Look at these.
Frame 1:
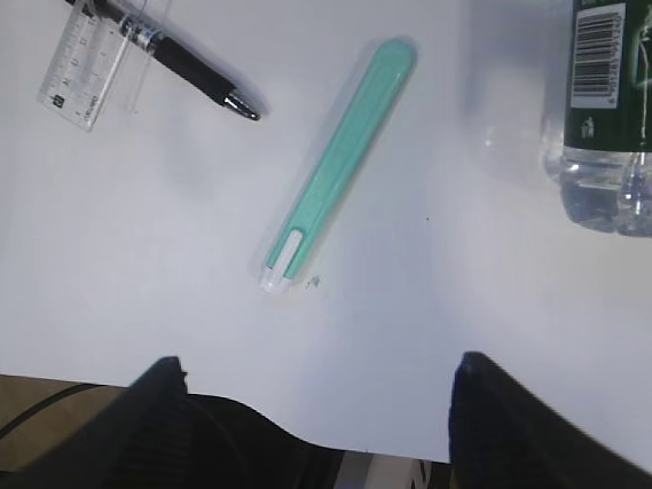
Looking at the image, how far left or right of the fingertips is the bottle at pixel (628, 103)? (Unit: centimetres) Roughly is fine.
Estimate: 10 cm to the right.
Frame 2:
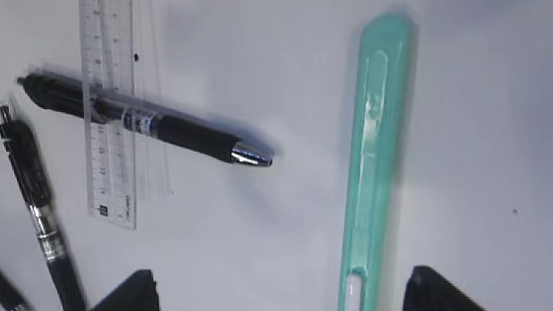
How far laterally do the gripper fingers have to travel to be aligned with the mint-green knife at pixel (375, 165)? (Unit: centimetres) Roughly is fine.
Estimate: 4 cm to the right.
